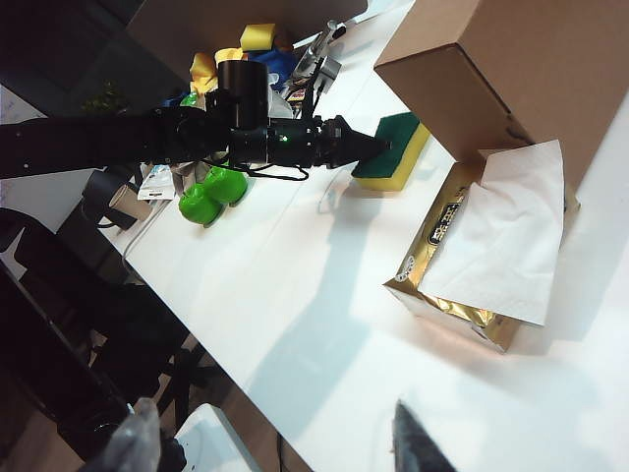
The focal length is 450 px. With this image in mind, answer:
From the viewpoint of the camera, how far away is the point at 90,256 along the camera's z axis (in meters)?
3.509

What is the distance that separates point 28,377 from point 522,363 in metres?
0.439

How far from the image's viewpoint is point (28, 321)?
0.430 metres

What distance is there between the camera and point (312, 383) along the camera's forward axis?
0.462 metres

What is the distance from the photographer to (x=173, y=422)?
2000 mm

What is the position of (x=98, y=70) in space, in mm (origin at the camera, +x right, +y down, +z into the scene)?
(-1722, -1278, 3495)

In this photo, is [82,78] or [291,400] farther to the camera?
[82,78]

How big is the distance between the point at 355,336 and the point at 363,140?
0.241 meters

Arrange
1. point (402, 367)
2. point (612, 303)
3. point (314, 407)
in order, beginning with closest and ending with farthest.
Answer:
point (612, 303) → point (402, 367) → point (314, 407)

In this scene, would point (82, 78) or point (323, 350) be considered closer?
point (323, 350)

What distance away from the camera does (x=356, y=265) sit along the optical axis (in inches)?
20.33

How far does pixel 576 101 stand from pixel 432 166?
187 millimetres

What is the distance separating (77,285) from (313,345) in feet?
4.920

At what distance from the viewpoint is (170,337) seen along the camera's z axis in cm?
188.1

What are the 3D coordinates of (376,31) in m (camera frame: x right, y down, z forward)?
(0.109, -0.390, 0.864)

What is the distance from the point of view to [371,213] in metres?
0.552

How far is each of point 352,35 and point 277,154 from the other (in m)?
0.541

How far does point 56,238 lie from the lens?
171.7 centimetres

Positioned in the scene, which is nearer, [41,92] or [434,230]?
[434,230]

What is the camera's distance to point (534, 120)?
32.3 cm

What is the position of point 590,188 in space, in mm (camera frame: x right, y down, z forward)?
(216, -37, 360)

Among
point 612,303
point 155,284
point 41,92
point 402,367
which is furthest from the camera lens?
point 41,92

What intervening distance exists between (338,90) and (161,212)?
668 mm
